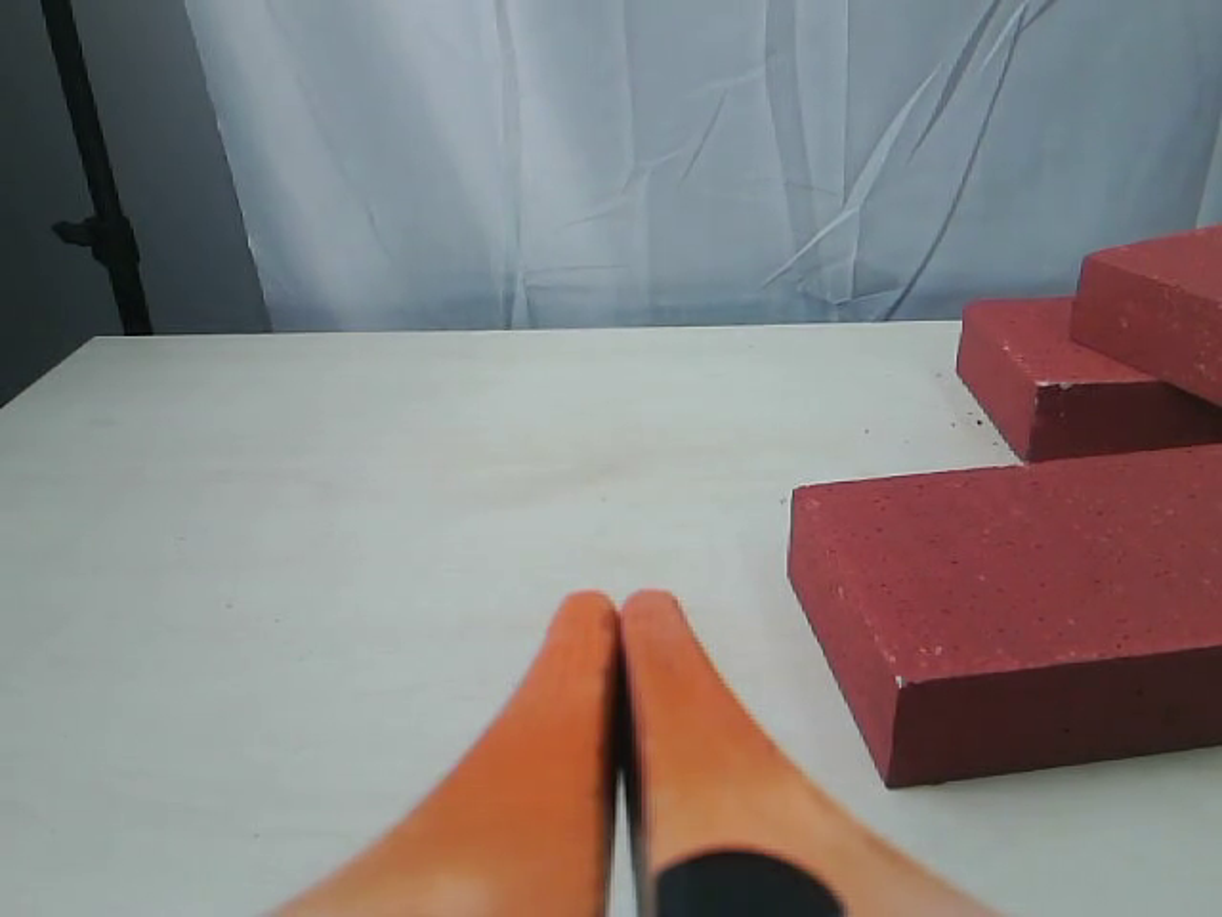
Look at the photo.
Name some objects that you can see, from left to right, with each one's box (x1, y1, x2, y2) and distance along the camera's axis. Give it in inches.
black metal pole: [40, 0, 153, 336], 28.2 in
white plastic sheet: [187, 0, 1222, 329], 27.2 in
dark red block: [789, 445, 1222, 787], 12.9 in
dark red block: [959, 298, 1222, 462], 19.2 in
dark red block: [1071, 225, 1222, 405], 19.1 in

